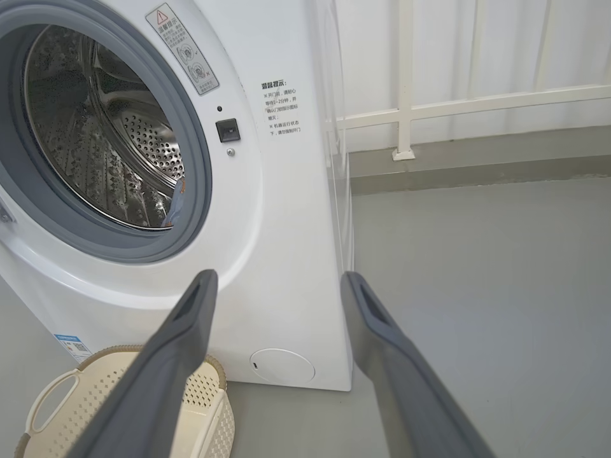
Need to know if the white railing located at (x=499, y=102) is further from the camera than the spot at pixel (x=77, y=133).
Yes.
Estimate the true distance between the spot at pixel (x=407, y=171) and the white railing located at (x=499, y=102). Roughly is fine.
334 mm.
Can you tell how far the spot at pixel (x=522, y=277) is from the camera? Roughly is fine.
698 mm.
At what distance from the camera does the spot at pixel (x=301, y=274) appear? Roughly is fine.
384 mm.
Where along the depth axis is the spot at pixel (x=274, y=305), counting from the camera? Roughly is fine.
420 mm.
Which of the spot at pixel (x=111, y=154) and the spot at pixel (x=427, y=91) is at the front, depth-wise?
The spot at pixel (x=111, y=154).
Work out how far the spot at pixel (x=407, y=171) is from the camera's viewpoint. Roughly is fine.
1034 mm.
